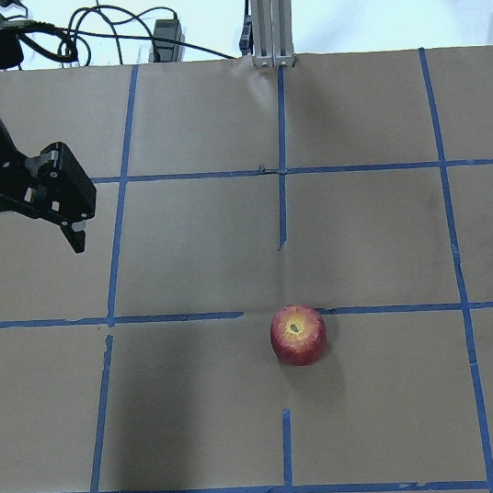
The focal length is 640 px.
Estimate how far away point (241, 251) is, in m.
0.931
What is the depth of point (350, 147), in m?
0.992
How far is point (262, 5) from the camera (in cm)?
95.5
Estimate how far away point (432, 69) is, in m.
1.046
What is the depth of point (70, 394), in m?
0.856
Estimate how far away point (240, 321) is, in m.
0.881
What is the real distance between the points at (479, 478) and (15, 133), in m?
0.874
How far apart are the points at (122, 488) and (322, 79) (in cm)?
70.6
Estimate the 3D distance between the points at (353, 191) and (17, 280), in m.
0.511
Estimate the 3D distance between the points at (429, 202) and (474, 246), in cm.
9.3
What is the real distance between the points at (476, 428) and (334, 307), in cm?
24.2
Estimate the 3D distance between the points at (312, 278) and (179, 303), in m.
0.189
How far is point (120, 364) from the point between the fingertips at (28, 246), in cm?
34.0
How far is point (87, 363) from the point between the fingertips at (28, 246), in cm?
34.0
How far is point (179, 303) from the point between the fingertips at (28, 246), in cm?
35.9
